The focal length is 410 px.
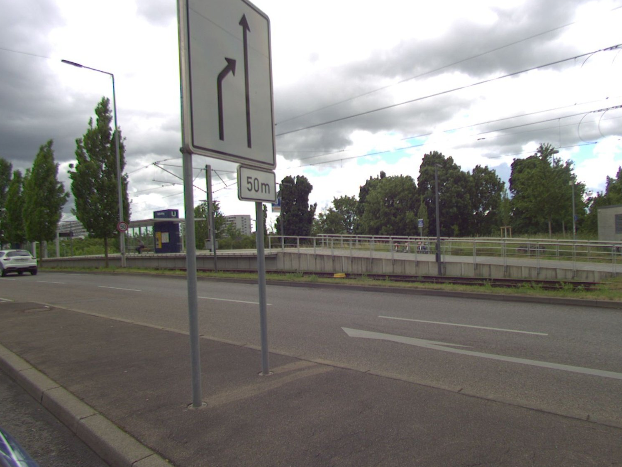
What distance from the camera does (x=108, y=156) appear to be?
26.4 m

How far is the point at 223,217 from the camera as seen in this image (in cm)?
5443

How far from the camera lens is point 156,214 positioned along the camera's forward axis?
119 ft

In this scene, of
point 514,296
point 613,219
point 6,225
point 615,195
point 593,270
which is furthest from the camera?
point 6,225

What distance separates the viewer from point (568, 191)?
30002 mm

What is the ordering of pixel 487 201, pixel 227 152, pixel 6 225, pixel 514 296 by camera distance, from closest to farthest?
pixel 227 152 → pixel 514 296 → pixel 6 225 → pixel 487 201

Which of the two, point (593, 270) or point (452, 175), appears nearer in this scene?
point (593, 270)

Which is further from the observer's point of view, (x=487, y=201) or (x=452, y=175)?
(x=487, y=201)

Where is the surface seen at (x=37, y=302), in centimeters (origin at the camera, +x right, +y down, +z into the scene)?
(-709, 175, 1118)

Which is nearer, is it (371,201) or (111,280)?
(111,280)

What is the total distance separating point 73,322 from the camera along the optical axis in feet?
24.9

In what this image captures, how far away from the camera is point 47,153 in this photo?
3423cm

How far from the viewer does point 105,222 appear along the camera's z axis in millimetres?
26059

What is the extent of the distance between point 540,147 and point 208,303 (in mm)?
28472

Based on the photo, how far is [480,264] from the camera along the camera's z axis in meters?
16.6

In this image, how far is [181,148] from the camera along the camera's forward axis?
3.46 metres

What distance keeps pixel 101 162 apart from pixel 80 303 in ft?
57.7

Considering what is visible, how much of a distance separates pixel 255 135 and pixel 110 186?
25023 mm

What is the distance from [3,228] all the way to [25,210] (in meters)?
5.11

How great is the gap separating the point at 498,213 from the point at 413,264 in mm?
26406

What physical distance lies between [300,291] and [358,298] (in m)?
2.81

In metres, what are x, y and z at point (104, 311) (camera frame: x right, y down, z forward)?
(-4.84, 1.79, 10.03)

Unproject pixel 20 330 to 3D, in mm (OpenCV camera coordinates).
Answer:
(-4717, 1530, 7008)
